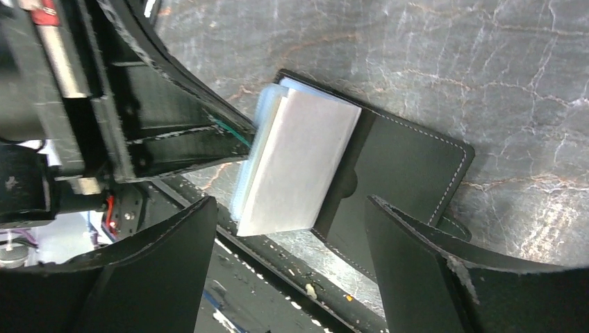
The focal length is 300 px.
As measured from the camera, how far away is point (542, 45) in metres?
0.152

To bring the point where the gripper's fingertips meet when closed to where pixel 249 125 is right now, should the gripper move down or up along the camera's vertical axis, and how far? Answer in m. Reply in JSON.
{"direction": "up", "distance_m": 0.042}

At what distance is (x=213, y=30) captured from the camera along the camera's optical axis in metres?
0.296

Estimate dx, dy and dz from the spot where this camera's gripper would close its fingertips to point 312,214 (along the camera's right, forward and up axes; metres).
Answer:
(0.015, 0.067, -0.016)

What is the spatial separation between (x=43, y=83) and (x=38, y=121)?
0.090 feet

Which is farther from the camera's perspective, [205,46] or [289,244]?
[205,46]

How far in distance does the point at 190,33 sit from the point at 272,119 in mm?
211

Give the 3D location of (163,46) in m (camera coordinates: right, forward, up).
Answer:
(-0.073, 0.168, 0.068)

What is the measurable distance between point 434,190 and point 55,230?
25.76 inches

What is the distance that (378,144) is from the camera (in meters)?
0.195

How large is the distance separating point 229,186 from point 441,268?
235mm

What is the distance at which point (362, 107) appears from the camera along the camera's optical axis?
0.662 feet

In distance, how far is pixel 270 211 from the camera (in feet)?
0.627

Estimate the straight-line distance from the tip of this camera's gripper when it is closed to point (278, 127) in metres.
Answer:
0.045

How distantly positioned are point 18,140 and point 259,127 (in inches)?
4.84

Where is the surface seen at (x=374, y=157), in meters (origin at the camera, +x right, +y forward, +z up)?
(0.053, 0.196, 0.006)

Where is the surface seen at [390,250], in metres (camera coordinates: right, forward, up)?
(0.036, 0.110, -0.031)

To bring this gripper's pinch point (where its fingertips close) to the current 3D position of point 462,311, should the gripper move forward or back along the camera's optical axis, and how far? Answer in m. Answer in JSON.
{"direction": "back", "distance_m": 0.086}

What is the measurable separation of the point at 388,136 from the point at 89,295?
174 millimetres

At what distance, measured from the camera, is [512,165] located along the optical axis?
0.524 ft

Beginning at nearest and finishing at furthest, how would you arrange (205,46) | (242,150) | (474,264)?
(474,264) → (242,150) → (205,46)

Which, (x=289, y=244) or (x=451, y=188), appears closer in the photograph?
(x=451, y=188)

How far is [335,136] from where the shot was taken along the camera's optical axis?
0.648 feet

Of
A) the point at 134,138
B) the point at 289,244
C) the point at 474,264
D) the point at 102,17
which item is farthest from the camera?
the point at 289,244

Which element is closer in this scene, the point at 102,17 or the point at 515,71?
the point at 102,17

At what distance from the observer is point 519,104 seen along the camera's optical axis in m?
0.157

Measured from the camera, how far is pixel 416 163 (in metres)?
0.182
